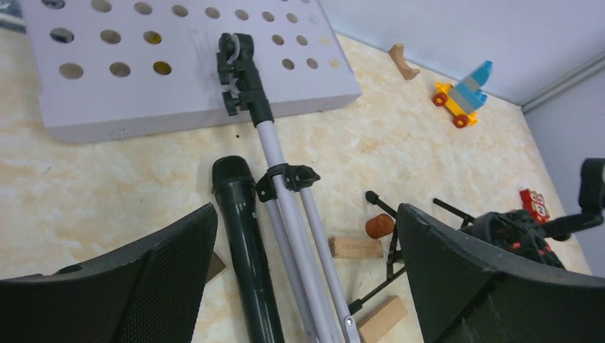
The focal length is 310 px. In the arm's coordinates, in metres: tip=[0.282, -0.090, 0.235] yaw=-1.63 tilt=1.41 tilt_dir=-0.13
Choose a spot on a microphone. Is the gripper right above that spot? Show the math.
Microphone: at (242, 236)
Where the gripper would land: (217, 285)
Error right in the picture ≈ 0.011 m
Error up in the picture ≈ 0.043 m
Picture right, in the arm's axes = (cos(yaw), sin(yaw)) = (cos(-1.63), sin(-1.63)) = (-0.059, -0.998)
Picture up, in the arm's axes = (-sin(yaw), cos(yaw)) = (0.998, -0.059)
Move = error right × picture right + error up × picture up = 0.011 × (-0.059, -0.998) + 0.043 × (0.998, -0.059) = (0.042, -0.014) m
New position = tip + move = (0.282, -0.090) + (0.042, -0.014) = (0.324, -0.104) m
Distance to move = √(0.042² + (-0.014)²) = 0.044 m
Lined up (within 0.02 m)? 0.044 ≥ 0.02, so no
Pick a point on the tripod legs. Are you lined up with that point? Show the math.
Tripod legs: at (289, 214)
Where the gripper would land: (217, 285)
Error right in the picture ≈ 0.045 m
Error up in the picture ≈ 0.057 m
Picture right, in the arm's axes = (cos(yaw), sin(yaw)) = (cos(-1.63), sin(-1.63)) = (-0.059, -0.998)
Picture up, in the arm's axes = (-sin(yaw), cos(yaw)) = (0.998, -0.059)
Move = error right × picture right + error up × picture up = 0.045 × (-0.059, -0.998) + 0.057 × (0.998, -0.059) = (0.054, -0.048) m
New position = tip + move = (0.282, -0.090) + (0.054, -0.048) = (0.336, -0.138) m
Distance to move = √(0.054² + (-0.048)²) = 0.072 m
Lined up (within 0.02 m)? 0.072 ≥ 0.02, so no
